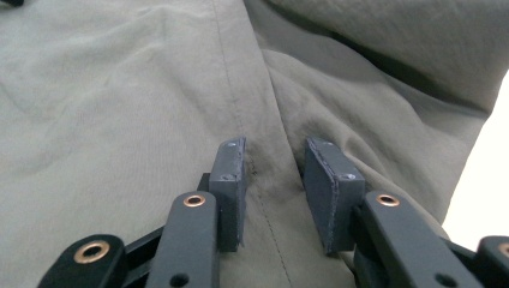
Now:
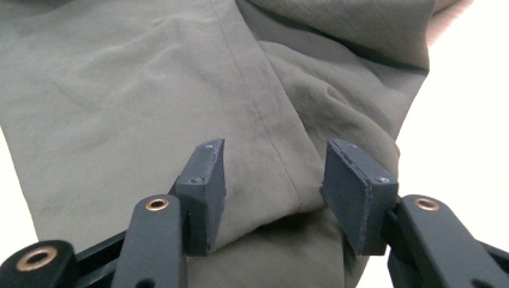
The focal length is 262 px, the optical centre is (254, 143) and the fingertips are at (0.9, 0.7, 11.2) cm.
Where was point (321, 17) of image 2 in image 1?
[357, 18]
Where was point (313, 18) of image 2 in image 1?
[345, 20]
